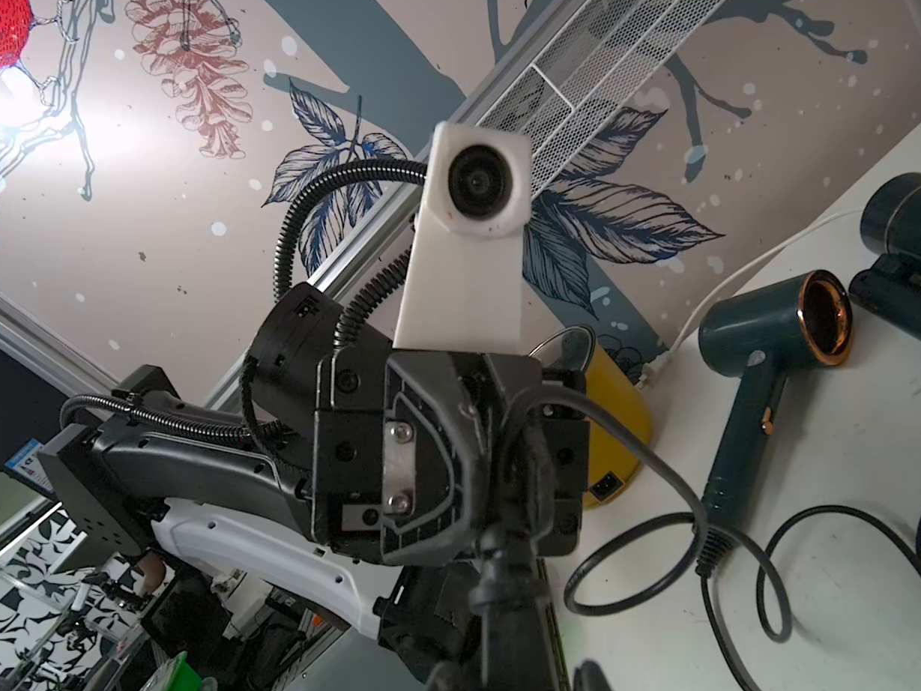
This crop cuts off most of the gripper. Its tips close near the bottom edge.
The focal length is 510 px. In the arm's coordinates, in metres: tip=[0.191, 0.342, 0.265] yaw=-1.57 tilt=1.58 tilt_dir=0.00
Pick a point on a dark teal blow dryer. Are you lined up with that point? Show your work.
Dark teal blow dryer: pixel (771, 345)
Spot straight below the gripper: (517, 687)
Gap right in the picture ≈ 0.121 m
Gap up in the picture ≈ 0.346 m
Picture right, in the arm's axes = (cos(yaw), sin(yaw)) = (cos(-1.57), sin(-1.57)) = (0.001, -1.000)
Picture up, in the arm's axes = (-sin(yaw), cos(yaw)) = (1.000, 0.001)
Move = gap right × picture right + gap up × picture up = 0.121 × (0.001, -1.000) + 0.346 × (1.000, 0.001) = (0.346, -0.121) m
Goal = tip + move = (0.191, 0.342) + (0.346, -0.121) = (0.537, 0.221) m
Distance to move = √(0.346² + (-0.121)²) = 0.367 m
Lined up (within 0.02 m)? 0.367 ≥ 0.02, so no
